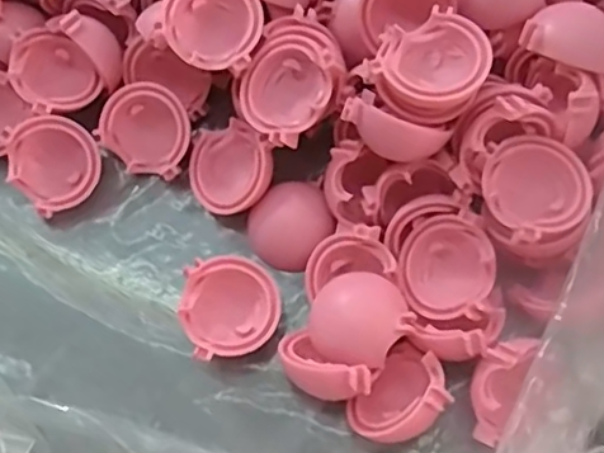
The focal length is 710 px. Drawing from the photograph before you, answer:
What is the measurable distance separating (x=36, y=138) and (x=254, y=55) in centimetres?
7.7

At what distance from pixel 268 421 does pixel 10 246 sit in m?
0.101

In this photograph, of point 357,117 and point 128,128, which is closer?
point 357,117

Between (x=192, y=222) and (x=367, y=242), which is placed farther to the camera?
(x=192, y=222)

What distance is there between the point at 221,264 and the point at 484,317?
0.078m

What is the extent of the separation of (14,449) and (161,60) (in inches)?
5.08

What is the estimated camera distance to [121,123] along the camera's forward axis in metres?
0.235

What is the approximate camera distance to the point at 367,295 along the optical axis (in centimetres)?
20.1

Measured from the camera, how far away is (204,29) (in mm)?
219

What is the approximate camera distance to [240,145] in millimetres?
232

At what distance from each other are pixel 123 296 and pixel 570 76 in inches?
5.92

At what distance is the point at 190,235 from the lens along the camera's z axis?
0.233 metres

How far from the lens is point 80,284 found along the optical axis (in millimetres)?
230

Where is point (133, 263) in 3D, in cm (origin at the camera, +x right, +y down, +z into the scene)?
(-5.4, 1.2, 23.0)

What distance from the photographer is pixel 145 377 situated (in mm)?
218

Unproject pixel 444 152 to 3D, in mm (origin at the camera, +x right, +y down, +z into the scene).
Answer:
(42, -22, 209)

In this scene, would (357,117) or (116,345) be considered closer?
(357,117)

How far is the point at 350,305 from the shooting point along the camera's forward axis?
202 millimetres

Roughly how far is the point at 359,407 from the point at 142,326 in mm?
70

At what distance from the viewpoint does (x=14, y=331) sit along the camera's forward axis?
0.741ft

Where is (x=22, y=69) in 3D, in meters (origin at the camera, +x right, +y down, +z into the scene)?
(-0.092, -0.052, 0.236)
